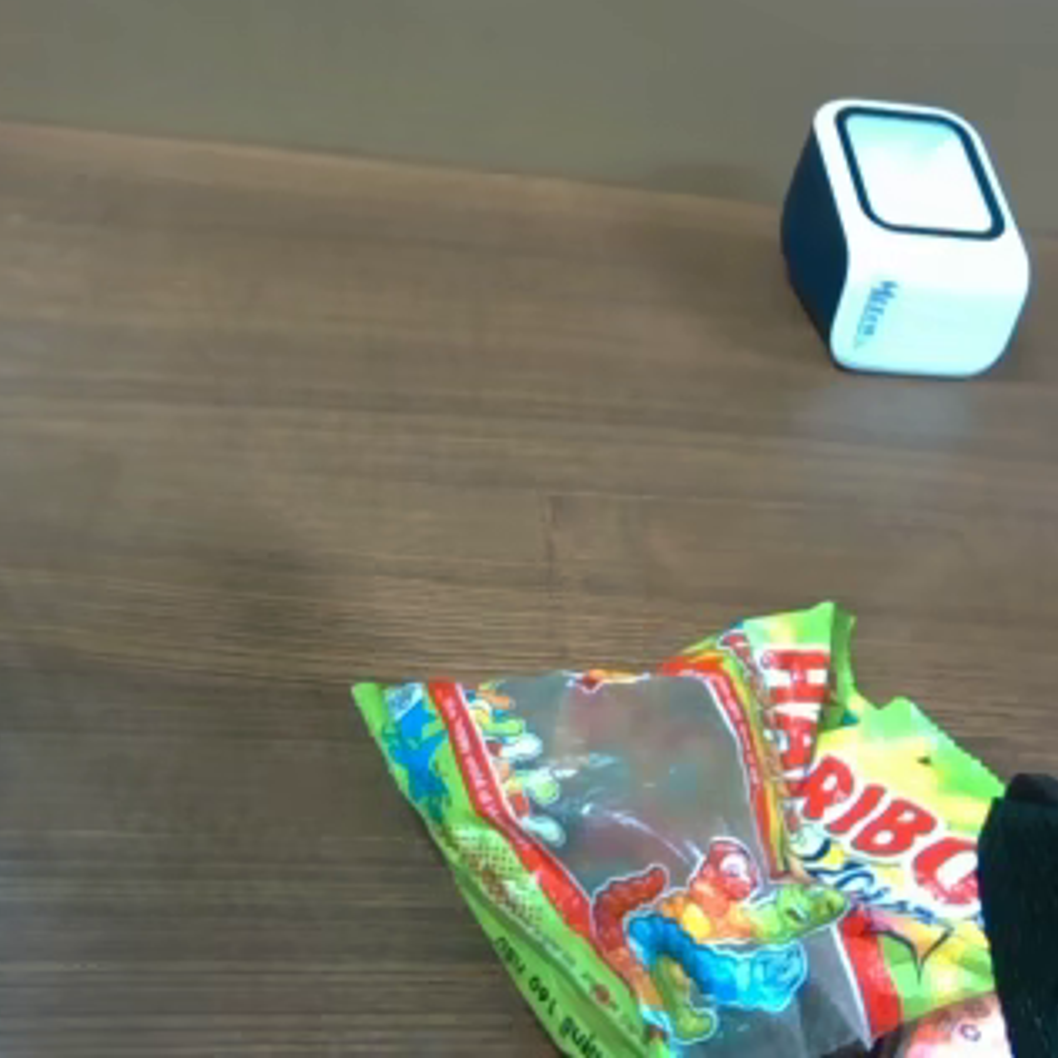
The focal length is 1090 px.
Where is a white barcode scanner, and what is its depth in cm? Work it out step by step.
Location: (909, 266)
Edges: (781, 231), (1021, 245)
Apparent span = √((1021 − 781)² + (245 − 231)²) = 240 px
Actual span ≈ 11.1 cm
Depth = focal length × actual span ÷ apparent span = 1090 × 11.1 ÷ 240 = 50.4 cm
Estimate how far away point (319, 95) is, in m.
0.60
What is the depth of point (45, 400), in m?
0.43
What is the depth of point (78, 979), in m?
0.26
